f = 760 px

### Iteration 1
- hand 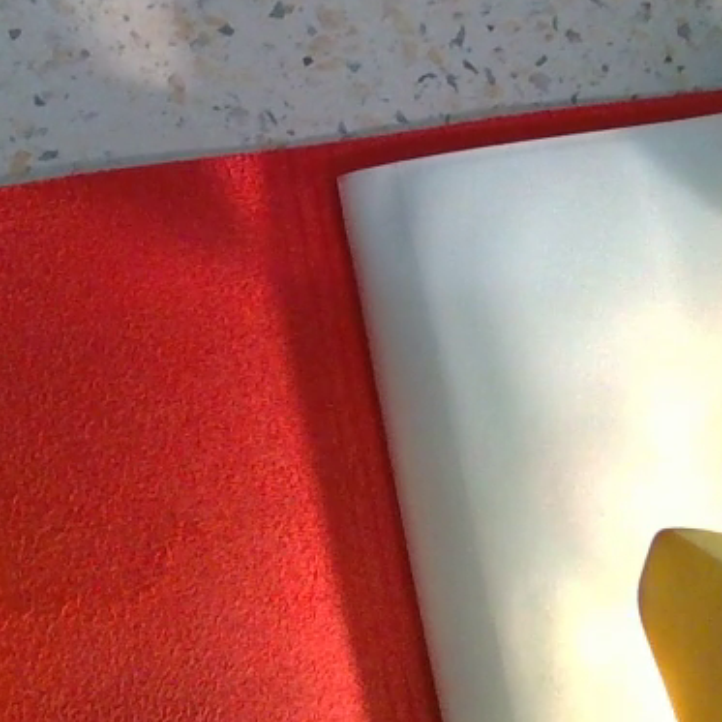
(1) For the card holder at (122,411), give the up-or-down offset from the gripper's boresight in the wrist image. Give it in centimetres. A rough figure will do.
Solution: 1 up
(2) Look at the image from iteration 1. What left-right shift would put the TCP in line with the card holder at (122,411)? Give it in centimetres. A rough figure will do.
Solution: 2 to the left

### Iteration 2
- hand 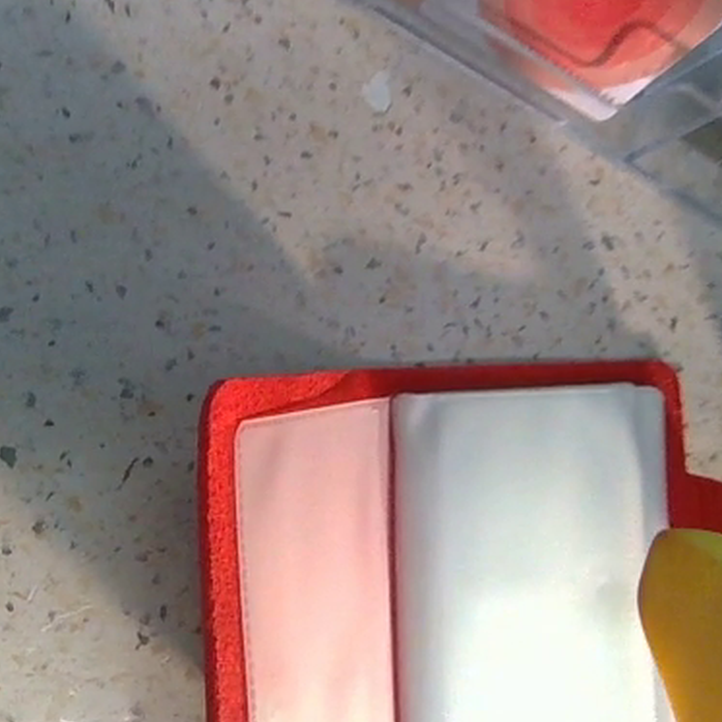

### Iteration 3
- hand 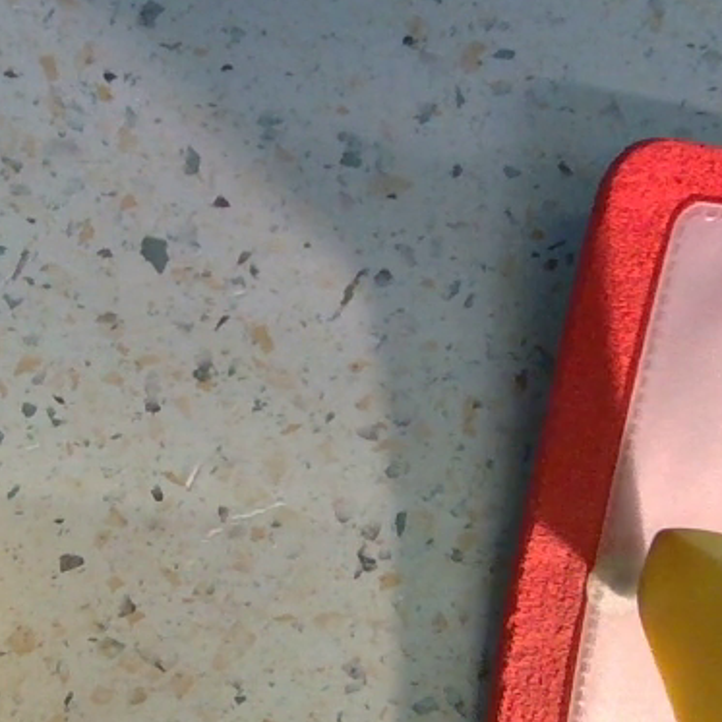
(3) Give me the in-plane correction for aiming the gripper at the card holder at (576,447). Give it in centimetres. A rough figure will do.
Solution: 4 to the right, 1 up

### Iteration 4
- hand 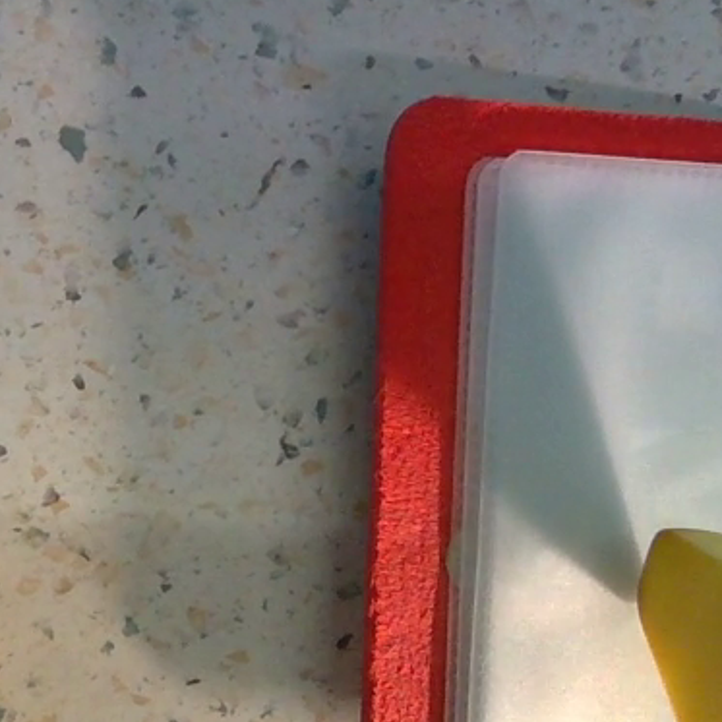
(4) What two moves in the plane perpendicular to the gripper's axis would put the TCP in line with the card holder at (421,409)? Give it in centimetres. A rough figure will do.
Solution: 2 to the right, 2 up

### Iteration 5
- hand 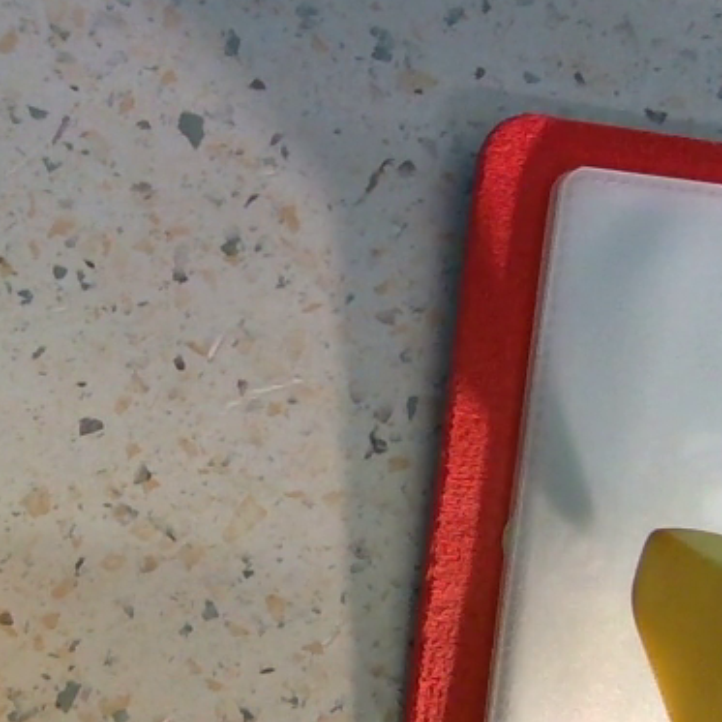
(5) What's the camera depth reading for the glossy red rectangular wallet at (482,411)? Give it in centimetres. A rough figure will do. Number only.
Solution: 10
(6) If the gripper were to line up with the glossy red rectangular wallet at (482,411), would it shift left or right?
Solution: right
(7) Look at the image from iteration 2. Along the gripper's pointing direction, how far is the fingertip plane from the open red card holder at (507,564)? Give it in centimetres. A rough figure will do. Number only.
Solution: 6
